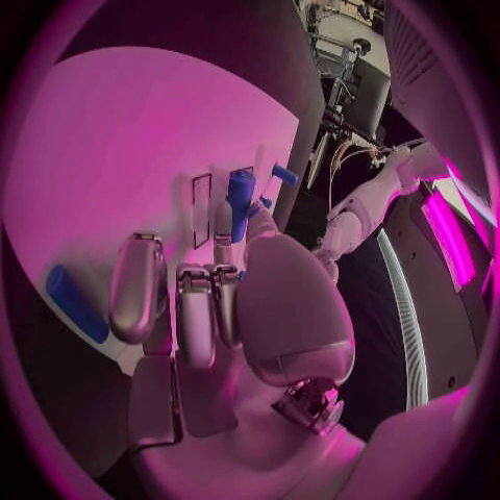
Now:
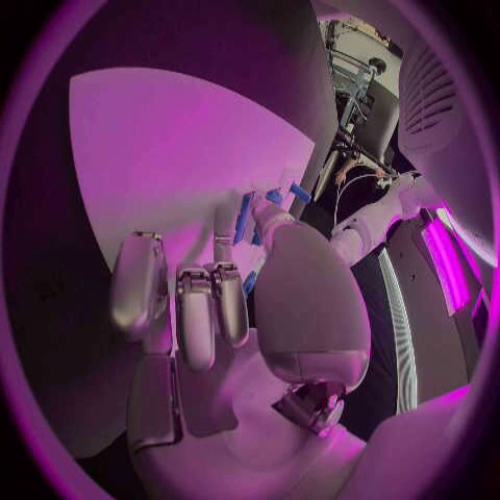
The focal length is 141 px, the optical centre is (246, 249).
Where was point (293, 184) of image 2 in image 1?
[276, 165]
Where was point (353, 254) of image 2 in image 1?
[352, 238]
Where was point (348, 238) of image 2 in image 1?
[345, 221]
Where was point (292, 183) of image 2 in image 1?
[275, 164]
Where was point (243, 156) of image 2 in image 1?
[191, 130]
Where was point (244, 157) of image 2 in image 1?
[193, 131]
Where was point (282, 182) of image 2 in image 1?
[261, 163]
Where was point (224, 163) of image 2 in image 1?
[161, 141]
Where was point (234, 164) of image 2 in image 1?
[179, 140]
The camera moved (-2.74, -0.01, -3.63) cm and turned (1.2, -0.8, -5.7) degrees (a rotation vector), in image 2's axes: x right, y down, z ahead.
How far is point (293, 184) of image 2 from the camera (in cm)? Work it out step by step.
Same point in image 1: (276, 165)
Lens distortion: too large to triangulate
Estimated depth: about 25.0 cm
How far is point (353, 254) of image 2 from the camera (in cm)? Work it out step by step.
Same point in image 1: (352, 238)
Lens distortion: too large to triangulate
Estimated depth: about 33.3 cm
